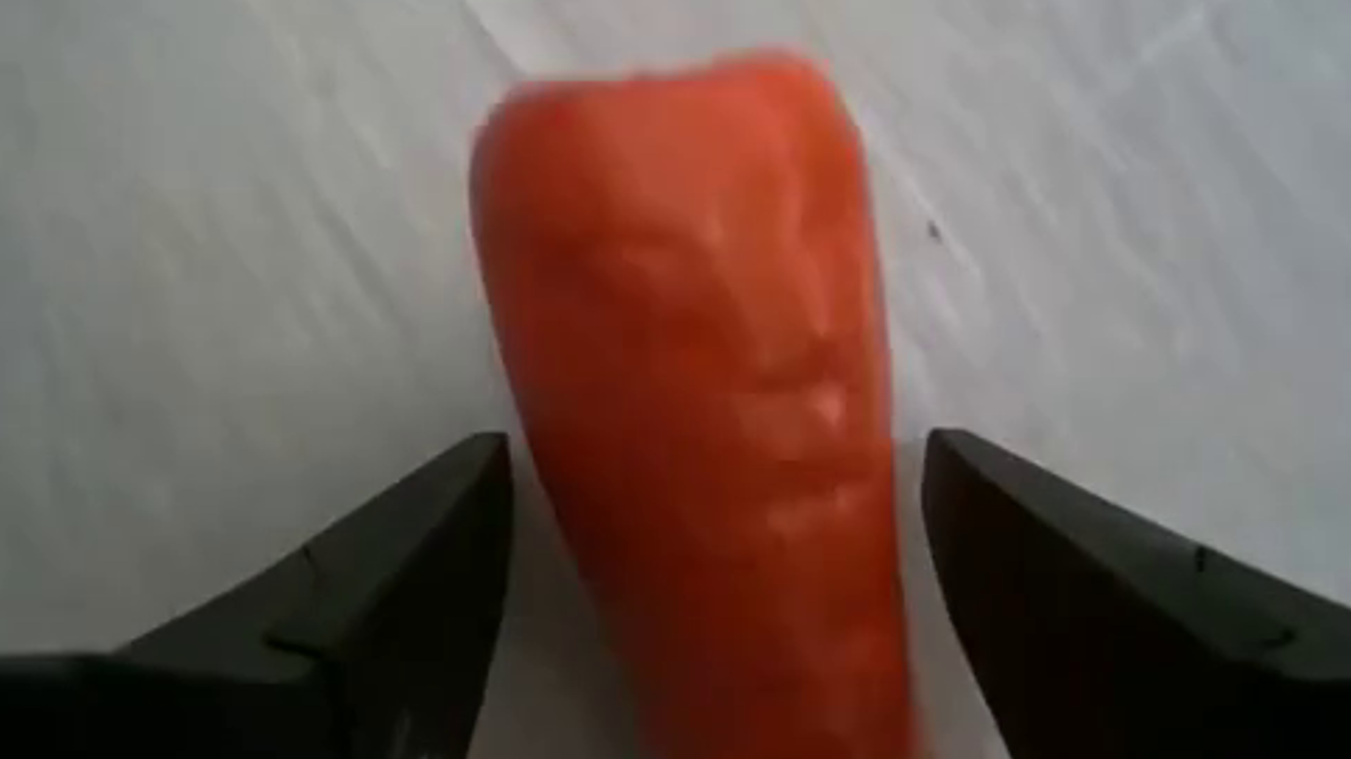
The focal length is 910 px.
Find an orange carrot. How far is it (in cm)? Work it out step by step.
Position in the image: (704, 456)
Endpoints: (539, 477), (890, 428)
Apparent span = sqrt((890 - 539)^2 + (477 - 428)^2) = 354 px
Physical span ≈ 3.7 cm
Depth = focal length * physical span / apparent span = 910 * 3.7 / 354 = 9.5 cm
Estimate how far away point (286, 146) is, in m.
0.116
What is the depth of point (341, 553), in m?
0.074
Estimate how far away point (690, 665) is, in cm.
9.3
